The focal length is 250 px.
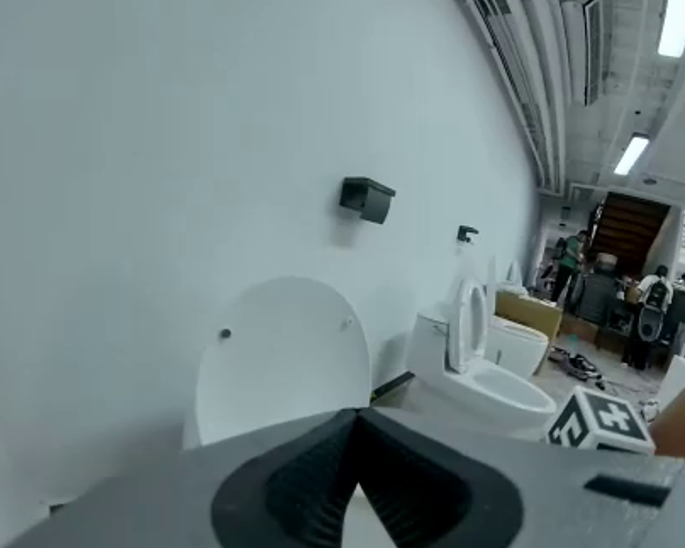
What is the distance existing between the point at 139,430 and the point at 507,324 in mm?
2318

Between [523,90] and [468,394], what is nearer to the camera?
[468,394]

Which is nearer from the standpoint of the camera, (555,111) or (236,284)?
(236,284)

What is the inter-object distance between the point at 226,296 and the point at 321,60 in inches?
30.49

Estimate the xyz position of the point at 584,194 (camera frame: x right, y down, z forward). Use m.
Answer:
(4.890, -1.688, 3.910)

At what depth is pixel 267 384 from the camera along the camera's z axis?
1.425 ft

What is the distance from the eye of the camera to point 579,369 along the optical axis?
2010 mm

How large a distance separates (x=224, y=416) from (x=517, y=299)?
98.71 inches

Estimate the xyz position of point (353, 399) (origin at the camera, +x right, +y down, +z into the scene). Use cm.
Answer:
(2.4, 28.8, 54.6)

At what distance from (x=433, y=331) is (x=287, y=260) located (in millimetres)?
750

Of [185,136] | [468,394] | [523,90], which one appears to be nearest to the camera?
[185,136]

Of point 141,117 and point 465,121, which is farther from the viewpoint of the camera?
point 465,121

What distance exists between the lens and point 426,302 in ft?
5.15

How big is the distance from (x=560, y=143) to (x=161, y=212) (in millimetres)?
3934

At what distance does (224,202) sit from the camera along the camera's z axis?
616 mm

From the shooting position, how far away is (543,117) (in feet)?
6.67

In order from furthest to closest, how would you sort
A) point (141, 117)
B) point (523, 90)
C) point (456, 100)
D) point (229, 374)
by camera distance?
point (523, 90) → point (456, 100) → point (141, 117) → point (229, 374)

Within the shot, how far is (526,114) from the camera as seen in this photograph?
2264 millimetres

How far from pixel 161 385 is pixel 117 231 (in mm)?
418

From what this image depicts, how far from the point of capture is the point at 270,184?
0.69m

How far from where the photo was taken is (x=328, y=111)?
75.0 centimetres

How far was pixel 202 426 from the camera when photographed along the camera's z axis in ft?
1.13

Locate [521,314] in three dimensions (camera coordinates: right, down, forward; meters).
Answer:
(1.649, 0.366, 2.046)
